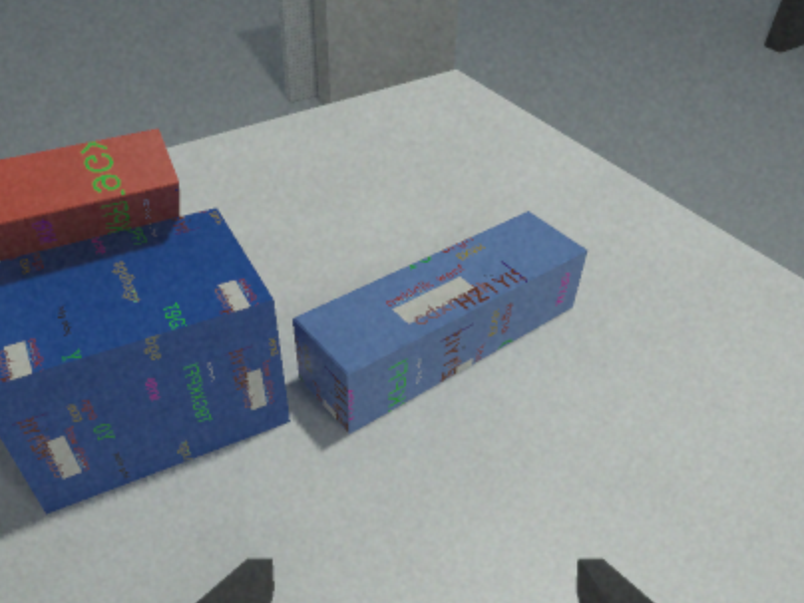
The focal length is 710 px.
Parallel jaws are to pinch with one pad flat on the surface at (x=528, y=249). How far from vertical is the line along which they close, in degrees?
0°

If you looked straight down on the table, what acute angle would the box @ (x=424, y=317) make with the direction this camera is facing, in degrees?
51°

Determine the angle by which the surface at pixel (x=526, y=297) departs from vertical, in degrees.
0°

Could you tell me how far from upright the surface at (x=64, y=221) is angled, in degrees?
32°

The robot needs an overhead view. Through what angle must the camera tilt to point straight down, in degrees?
49°

